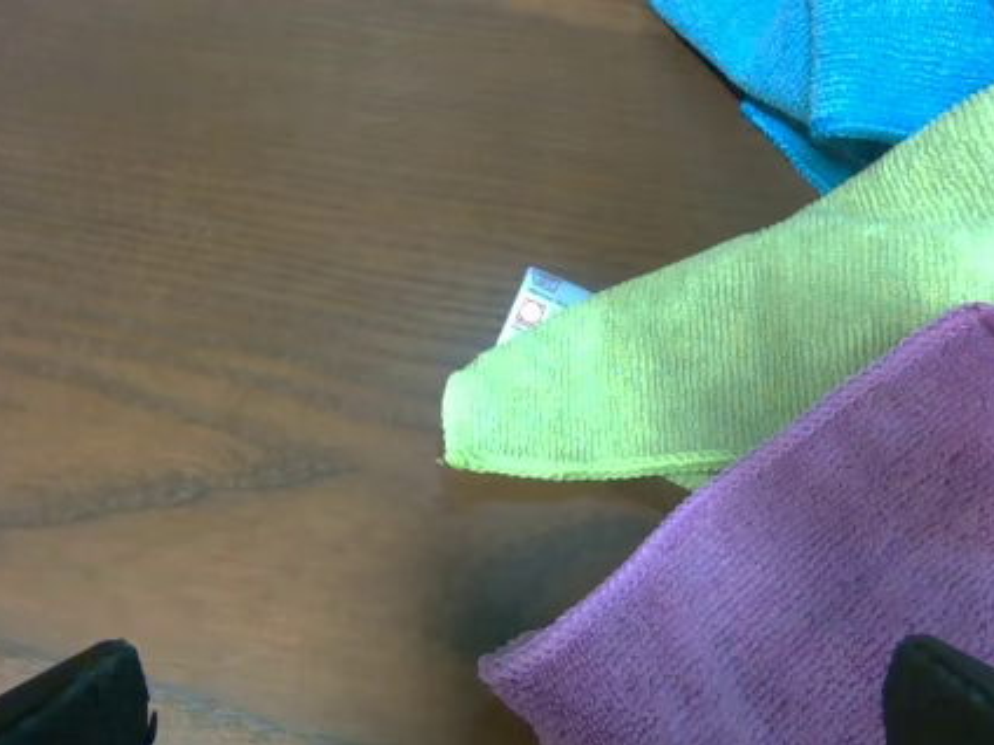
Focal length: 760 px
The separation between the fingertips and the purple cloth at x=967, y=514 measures 11.4 cm.
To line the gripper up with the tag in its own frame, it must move 1.3 cm up.
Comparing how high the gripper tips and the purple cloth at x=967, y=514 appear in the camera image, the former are lower.
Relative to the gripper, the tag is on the right.
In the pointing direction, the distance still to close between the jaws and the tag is 14.1 cm.
